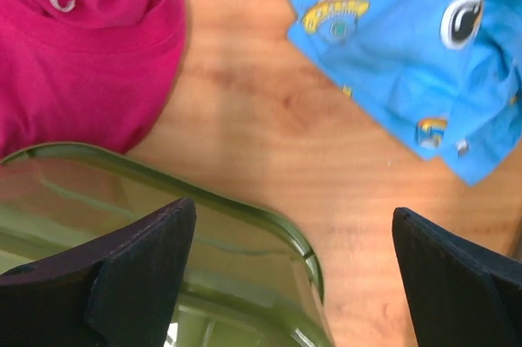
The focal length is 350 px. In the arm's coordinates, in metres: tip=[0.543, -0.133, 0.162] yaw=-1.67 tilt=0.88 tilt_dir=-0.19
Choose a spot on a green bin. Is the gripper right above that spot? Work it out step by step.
Green bin: at (248, 321)
Spot straight below the gripper: (274, 190)
Offset right in the image: about -0.017 m
Offset up in the image: about -0.047 m
Image right, in the arm's axes = (cos(yaw), sin(yaw)) = (cos(-1.67), sin(-1.67)) = (-0.099, -0.995)
Image up, in the arm's axes = (-sin(yaw), cos(yaw)) = (0.995, -0.099)
Move = offset right * image right + offset up * image up = -0.017 * (-0.099, -0.995) + (-0.047) * (0.995, -0.099) = (-0.045, 0.022) m
Target = tip + move = (0.543, -0.133) + (-0.045, 0.022) = (0.498, -0.111) m
Distance to move = sqrt((-0.045)^2 + 0.022^2) = 0.050 m
Lined up (within 0.02 m)? 0.050 >= 0.02, so no
